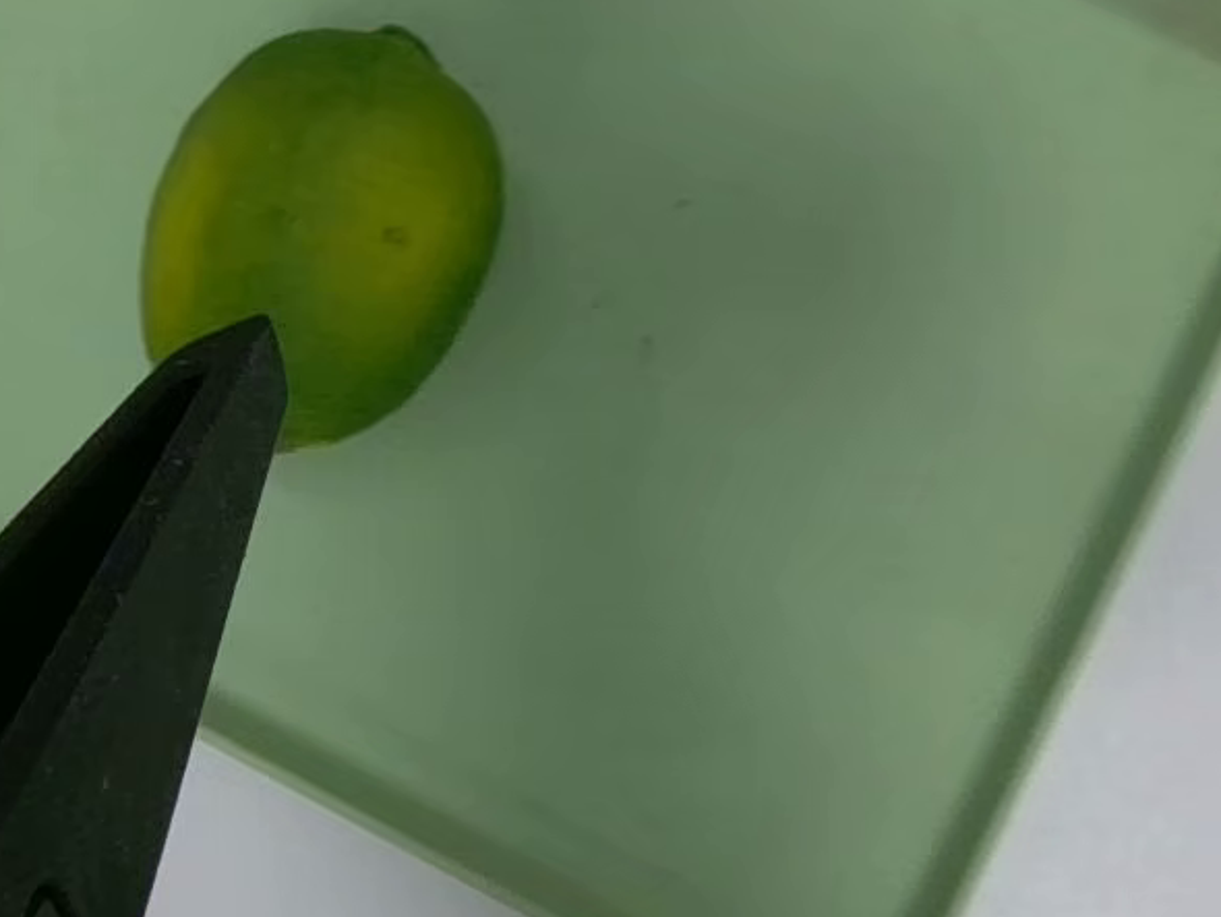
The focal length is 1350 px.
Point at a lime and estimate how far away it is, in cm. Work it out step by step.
Position in the image: (330, 183)
Edges: (184, 129), (462, 321)
Apparent size = √((462 − 184)² + (321 − 129)²) = 338 px
Real size ≈ 6.1 cm
Distance = focal length × real size / apparent size = 1350 × 6.1 / 338 = 24.4 cm
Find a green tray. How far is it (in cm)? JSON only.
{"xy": [890, 17], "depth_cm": 29.9}
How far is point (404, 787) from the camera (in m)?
0.285
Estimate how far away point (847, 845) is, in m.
0.280
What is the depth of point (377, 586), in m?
0.290
